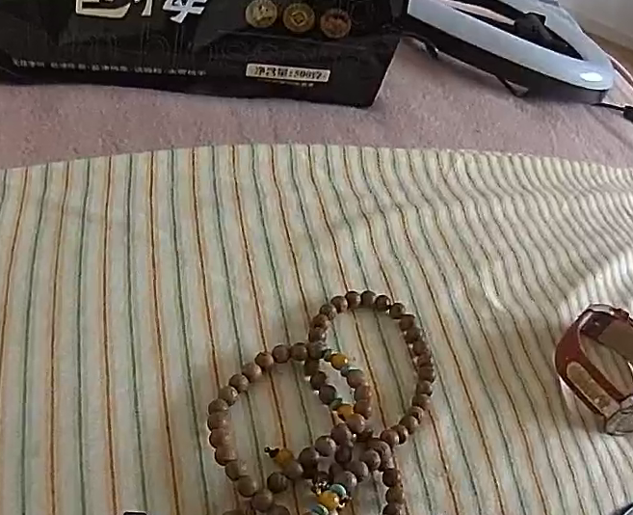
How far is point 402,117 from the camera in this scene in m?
0.35

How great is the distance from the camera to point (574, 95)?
436 millimetres

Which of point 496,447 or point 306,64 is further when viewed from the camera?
point 306,64

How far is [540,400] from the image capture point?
228mm

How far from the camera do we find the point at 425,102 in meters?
0.38

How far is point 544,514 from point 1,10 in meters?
0.35

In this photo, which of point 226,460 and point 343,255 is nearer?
point 226,460

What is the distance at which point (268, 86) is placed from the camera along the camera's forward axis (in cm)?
32.5

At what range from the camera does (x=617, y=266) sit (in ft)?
1.00

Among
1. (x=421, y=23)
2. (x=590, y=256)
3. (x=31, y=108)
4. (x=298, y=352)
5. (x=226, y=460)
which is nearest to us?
(x=226, y=460)

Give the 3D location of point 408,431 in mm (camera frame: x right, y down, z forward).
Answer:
(32, 59, 197)

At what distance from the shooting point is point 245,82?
321mm

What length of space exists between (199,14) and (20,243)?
6.15 inches

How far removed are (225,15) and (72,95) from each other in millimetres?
91

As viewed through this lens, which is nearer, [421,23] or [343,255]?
[343,255]

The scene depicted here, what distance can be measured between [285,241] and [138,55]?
0.14 meters

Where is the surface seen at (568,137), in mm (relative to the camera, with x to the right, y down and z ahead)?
(184, -94, 405)

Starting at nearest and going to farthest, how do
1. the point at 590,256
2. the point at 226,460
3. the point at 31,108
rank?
the point at 226,460 → the point at 31,108 → the point at 590,256

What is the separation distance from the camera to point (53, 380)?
0.18m

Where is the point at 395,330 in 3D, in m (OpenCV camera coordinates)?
(0.031, 0.028, 0.234)

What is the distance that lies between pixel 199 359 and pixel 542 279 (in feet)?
0.57

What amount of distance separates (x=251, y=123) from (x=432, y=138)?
108mm

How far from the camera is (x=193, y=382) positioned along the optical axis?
0.20 m
